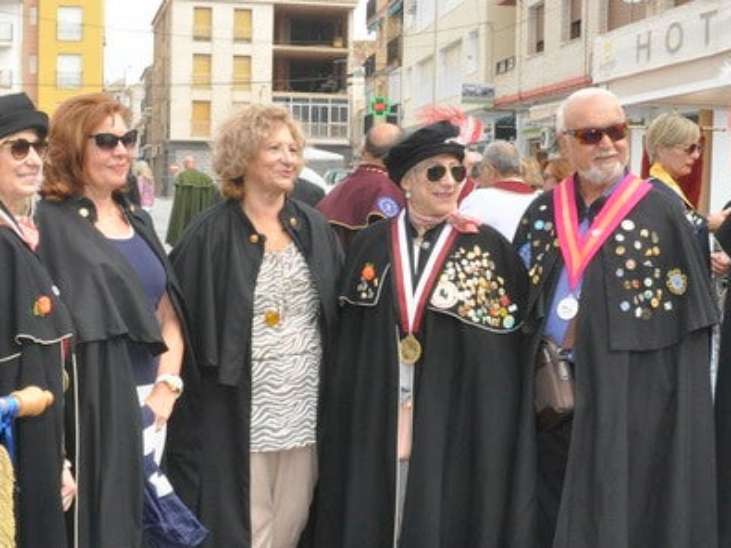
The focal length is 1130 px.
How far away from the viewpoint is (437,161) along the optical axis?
4.09m

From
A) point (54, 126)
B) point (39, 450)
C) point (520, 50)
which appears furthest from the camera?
point (520, 50)

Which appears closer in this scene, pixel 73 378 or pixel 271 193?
pixel 73 378

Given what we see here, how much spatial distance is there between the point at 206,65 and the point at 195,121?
3.67 meters

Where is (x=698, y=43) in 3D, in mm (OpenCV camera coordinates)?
(3736, -2585, 12888)

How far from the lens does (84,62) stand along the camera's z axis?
60589mm

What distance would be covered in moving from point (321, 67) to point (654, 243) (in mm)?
61053

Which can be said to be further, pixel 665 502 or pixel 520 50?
pixel 520 50

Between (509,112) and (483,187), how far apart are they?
2532 centimetres

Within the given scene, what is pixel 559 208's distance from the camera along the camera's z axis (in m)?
4.20

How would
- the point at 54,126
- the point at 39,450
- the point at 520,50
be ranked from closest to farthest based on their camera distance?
the point at 39,450
the point at 54,126
the point at 520,50

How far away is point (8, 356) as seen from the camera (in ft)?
10.6

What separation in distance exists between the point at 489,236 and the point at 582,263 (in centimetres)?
36

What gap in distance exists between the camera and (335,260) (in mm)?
4285

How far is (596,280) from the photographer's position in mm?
3971

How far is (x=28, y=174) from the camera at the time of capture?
11.3 ft

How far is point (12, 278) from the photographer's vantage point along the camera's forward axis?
3260 mm

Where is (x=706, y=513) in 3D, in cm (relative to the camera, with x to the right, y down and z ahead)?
(119, 84, 399)

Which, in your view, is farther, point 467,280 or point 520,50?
point 520,50

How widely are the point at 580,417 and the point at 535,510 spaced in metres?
0.39

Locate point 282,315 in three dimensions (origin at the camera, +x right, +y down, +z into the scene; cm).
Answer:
(-30, 15, 408)

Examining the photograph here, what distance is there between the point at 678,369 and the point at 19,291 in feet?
7.31

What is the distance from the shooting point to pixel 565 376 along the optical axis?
3955 millimetres
